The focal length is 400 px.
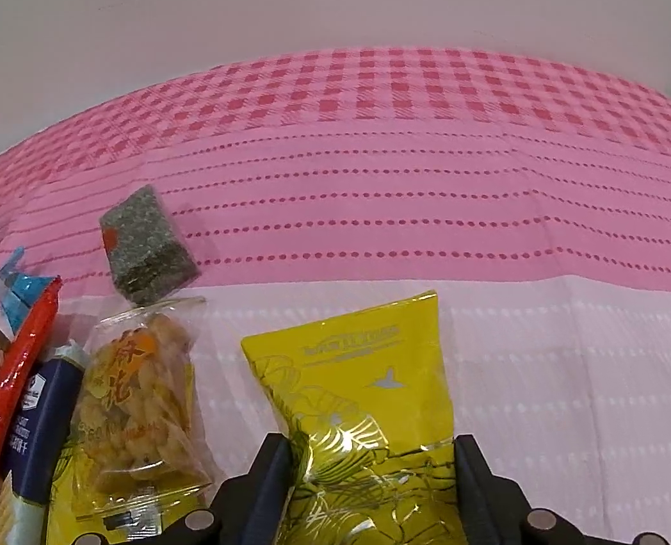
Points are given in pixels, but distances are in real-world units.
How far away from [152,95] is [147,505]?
0.391m

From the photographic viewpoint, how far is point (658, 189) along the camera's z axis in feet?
0.619

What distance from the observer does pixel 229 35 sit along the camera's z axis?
34.0 centimetres

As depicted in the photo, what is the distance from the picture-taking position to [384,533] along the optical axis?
0.290 ft

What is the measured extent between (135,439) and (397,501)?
80mm

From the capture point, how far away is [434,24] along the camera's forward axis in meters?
0.316

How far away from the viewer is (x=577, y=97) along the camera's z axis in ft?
0.864

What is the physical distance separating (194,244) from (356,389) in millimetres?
125

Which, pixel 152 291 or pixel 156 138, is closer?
pixel 152 291

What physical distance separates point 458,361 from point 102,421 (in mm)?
128

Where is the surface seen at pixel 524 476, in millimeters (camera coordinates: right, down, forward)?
(62, 66, 107)

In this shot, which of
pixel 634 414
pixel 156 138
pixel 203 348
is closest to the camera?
pixel 634 414

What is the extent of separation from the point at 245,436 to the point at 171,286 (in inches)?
3.30

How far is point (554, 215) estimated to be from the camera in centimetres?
17.7

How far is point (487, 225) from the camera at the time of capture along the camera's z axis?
0.581ft

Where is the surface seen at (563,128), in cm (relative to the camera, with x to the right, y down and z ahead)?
(15.4, -10.9, 23.1)

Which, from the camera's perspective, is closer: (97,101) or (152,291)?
(152,291)

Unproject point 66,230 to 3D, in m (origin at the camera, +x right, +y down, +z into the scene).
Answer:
(-0.191, -0.039, 0.233)

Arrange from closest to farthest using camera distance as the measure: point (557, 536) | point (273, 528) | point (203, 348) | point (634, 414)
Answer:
point (557, 536), point (273, 528), point (634, 414), point (203, 348)

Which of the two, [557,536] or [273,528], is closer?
[557,536]

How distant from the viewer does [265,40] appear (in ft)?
1.130

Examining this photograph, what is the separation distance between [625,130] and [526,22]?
0.494 feet

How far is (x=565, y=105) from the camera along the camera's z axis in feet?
0.830
